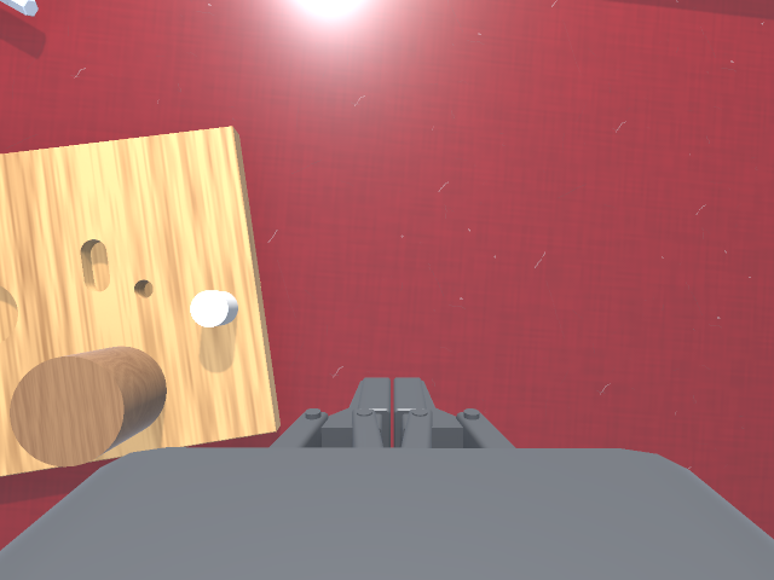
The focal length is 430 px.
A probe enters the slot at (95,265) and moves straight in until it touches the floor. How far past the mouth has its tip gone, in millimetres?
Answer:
8
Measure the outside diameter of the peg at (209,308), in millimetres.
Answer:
18
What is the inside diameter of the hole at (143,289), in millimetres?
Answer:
10
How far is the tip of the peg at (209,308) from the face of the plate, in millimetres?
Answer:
17
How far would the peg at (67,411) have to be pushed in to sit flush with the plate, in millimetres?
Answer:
40
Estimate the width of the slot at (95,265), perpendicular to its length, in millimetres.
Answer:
13
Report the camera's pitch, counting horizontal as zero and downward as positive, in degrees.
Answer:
87
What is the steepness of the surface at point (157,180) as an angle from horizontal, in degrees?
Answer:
0
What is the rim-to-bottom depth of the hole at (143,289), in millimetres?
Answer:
11
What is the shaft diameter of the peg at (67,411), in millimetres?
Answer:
46
